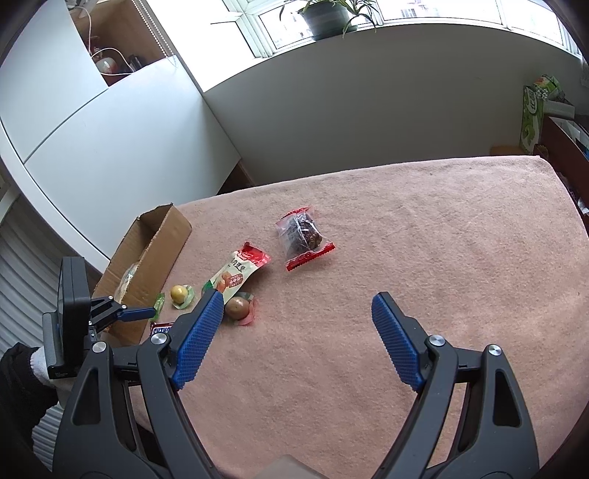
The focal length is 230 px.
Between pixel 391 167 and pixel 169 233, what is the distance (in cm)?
36.5

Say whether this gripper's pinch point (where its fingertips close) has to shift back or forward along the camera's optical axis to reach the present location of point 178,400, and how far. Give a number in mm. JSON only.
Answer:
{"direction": "back", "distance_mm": 81}

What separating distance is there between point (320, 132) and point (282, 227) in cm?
55.0

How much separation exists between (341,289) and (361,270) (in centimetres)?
2.8

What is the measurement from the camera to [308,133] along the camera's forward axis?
71.5 centimetres

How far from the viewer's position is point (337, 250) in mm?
241

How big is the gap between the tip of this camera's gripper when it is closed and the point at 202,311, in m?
0.057

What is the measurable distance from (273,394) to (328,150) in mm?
736

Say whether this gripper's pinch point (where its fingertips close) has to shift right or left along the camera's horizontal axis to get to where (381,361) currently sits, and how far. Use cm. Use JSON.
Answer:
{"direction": "right", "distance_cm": 6.7}

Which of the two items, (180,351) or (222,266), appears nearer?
(180,351)

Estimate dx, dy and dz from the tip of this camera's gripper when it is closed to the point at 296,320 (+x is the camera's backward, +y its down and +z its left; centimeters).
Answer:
(-7.6, 4.8, 0.0)

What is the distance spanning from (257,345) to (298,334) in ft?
0.143

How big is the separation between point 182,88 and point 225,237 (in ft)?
2.025

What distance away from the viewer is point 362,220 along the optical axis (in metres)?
0.252

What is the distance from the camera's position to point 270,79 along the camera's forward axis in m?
0.588

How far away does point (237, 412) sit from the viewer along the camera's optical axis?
157 millimetres

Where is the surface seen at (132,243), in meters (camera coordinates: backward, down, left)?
(-0.409, 0.024, 0.362)

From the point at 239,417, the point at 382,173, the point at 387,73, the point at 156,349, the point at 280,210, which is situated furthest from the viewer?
the point at 387,73

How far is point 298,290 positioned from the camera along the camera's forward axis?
228 mm

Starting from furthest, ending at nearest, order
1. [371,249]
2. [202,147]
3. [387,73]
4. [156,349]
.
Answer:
[202,147]
[387,73]
[371,249]
[156,349]

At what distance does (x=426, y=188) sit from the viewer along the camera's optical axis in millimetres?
241

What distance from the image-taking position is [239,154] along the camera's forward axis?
854 mm

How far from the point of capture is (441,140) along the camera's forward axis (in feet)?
1.921

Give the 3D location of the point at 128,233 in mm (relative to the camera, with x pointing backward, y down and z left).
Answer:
(-403, 1, 368)

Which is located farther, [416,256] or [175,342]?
[416,256]

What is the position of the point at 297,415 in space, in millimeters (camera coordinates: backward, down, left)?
(-142, 150, -2)

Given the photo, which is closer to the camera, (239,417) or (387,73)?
(239,417)
